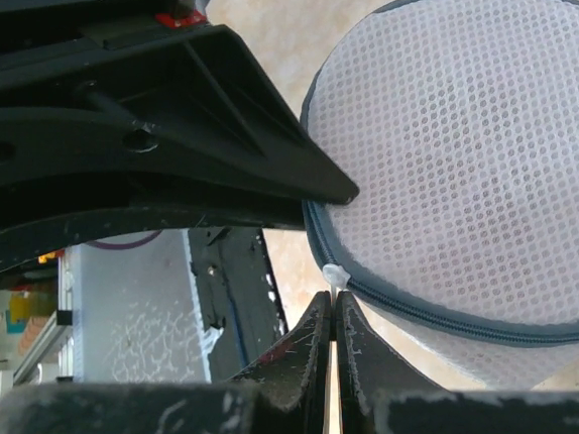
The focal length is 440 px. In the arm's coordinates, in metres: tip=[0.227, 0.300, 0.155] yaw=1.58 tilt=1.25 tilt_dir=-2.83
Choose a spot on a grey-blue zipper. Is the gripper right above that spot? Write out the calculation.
Grey-blue zipper: at (484, 333)
Going straight down, the gripper lands at: (501, 323)
Offset right in the image ≈ 0.035 m, after correcting for the viewing angle (in raw pixels, the point is left of the landing spot)
Offset up in the image ≈ -0.010 m
Image right, in the arm's axes = (cos(yaw), sin(yaw)) = (cos(1.58), sin(1.58)) = (-0.009, 1.000)
Image up, in the arm's axes = (-sin(yaw), cos(yaw)) = (-1.000, -0.009)
Move = offset right × image right + offset up × image up = 0.035 × (-0.009, 1.000) + (-0.010) × (-1.000, -0.009) = (0.010, 0.035) m
New position = tip + move = (0.227, 0.300) + (0.010, 0.035) = (0.237, 0.335) m
Distance to move = √(0.010² + 0.035²) = 0.036 m
Lined up (within 0.02 m)? 0.036 ≥ 0.02, so no
